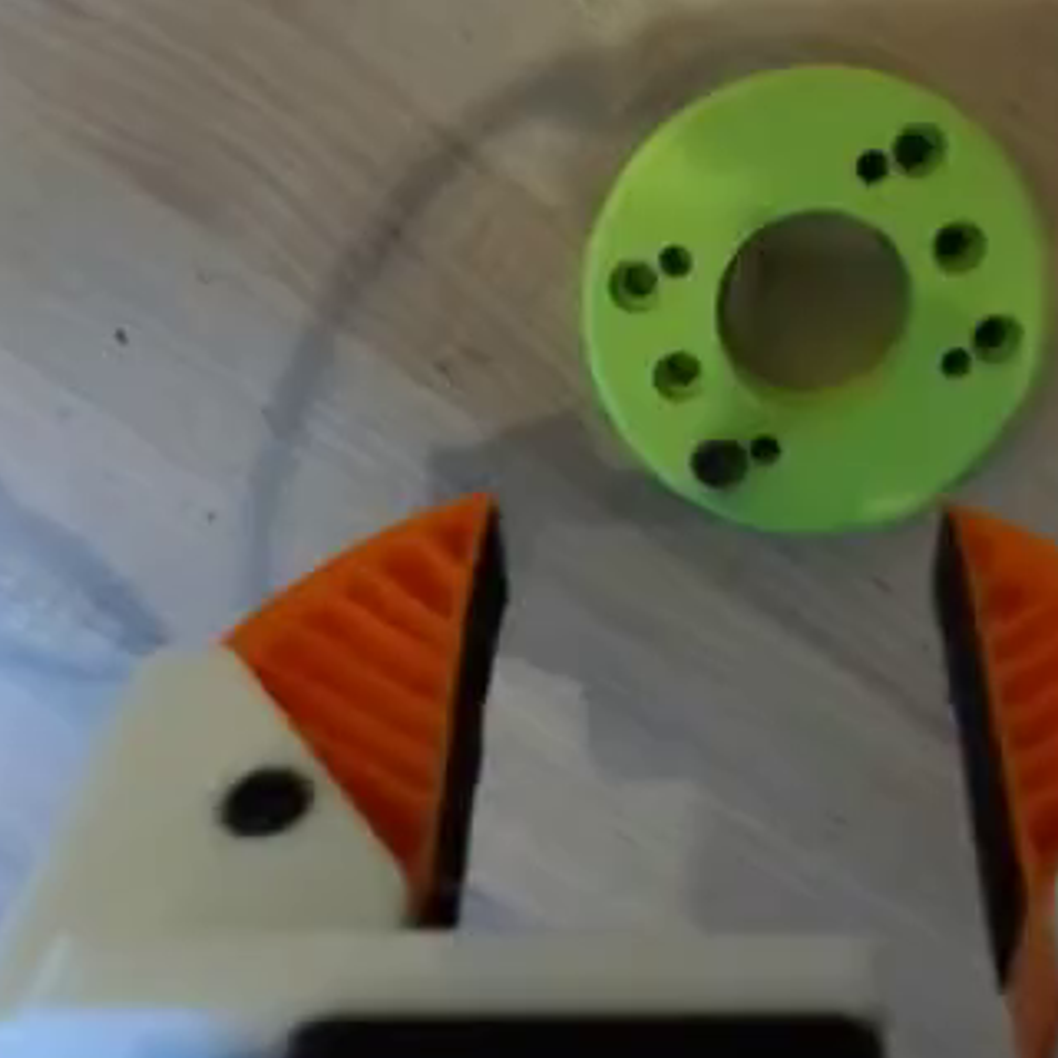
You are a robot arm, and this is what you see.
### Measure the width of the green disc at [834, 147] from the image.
around 85 millimeters

